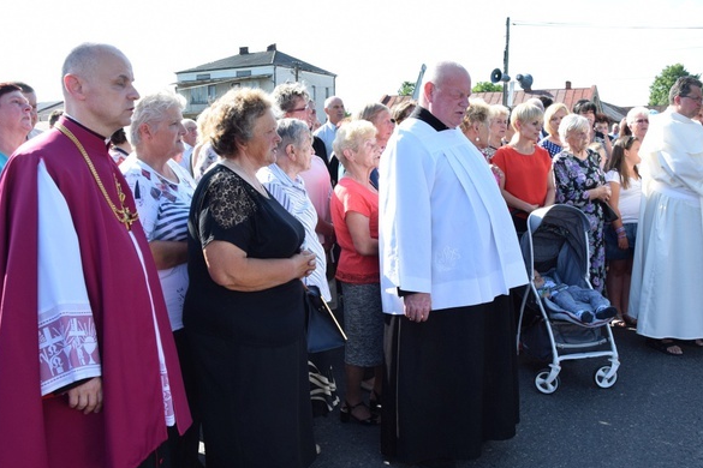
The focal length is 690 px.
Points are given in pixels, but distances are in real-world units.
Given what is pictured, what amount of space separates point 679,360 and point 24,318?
15.3 feet

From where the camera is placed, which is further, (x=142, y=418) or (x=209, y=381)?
(x=209, y=381)

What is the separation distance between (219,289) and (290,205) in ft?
3.09

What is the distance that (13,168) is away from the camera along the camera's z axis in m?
2.18

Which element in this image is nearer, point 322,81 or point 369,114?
point 369,114

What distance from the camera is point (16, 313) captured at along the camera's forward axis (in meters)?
2.10

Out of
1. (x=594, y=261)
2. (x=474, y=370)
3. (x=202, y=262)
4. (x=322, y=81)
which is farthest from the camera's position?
(x=322, y=81)

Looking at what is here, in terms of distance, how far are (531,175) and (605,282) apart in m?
1.37

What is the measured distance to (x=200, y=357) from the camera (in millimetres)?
2938

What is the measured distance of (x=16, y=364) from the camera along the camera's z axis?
6.87 feet

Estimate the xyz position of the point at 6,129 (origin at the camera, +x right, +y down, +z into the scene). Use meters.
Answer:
(-1.74, -0.53, 3.60)

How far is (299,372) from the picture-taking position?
306 cm

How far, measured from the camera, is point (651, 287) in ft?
17.8

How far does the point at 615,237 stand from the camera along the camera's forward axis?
6032 millimetres

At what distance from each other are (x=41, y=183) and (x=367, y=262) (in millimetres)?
2235

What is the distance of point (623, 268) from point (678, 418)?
7.44 ft

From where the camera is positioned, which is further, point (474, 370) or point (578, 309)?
point (578, 309)

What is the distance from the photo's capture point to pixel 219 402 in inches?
115

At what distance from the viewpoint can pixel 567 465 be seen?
362 centimetres

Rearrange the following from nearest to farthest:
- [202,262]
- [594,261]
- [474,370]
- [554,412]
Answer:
[202,262] → [474,370] → [554,412] → [594,261]

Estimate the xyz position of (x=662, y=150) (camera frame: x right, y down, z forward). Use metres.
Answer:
(2.47, -0.66, 5.38)

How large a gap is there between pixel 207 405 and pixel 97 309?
89 centimetres

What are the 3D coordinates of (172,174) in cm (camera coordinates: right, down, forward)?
(-84, -28, 330)
